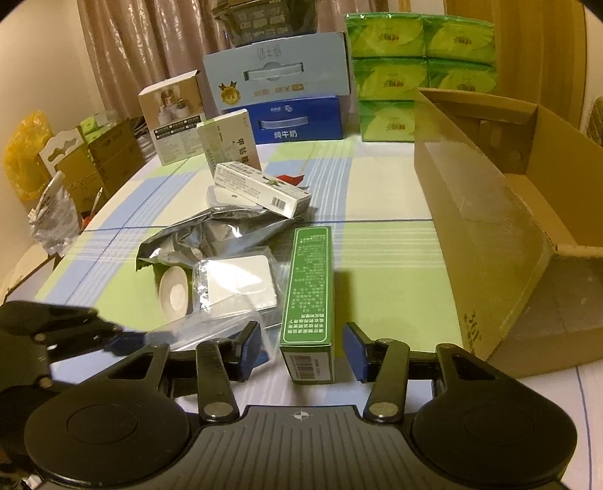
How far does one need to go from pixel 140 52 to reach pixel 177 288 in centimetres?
175.5

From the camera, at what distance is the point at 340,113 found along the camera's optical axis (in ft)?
1.59

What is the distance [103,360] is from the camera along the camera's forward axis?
228mm

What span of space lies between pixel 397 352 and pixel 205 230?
0.24 metres

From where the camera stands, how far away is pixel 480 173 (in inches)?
5.89

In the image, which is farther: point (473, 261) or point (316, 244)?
point (316, 244)

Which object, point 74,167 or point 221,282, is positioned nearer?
point 221,282

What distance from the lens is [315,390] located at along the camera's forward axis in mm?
191

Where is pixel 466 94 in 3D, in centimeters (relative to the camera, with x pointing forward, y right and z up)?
(29.5, 23.4, 23.3)

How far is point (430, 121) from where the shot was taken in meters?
0.26

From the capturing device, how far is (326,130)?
1.675ft

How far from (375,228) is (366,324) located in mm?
129

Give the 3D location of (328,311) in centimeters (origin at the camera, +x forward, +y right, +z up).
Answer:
(17.2, 1.8, -3.2)

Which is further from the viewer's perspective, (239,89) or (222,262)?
(239,89)

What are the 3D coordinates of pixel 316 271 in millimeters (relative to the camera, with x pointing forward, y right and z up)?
(201, 12, -8)

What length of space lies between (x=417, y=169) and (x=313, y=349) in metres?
0.33

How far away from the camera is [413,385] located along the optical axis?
0.565 feet

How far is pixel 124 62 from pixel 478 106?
197.7 centimetres

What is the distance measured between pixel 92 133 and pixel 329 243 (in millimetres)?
1567

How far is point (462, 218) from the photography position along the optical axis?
0.20m

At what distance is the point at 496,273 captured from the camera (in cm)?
13.8

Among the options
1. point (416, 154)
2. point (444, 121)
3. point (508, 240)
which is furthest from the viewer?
point (416, 154)

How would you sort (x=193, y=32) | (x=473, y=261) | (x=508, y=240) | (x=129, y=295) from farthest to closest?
(x=193, y=32) → (x=129, y=295) → (x=473, y=261) → (x=508, y=240)
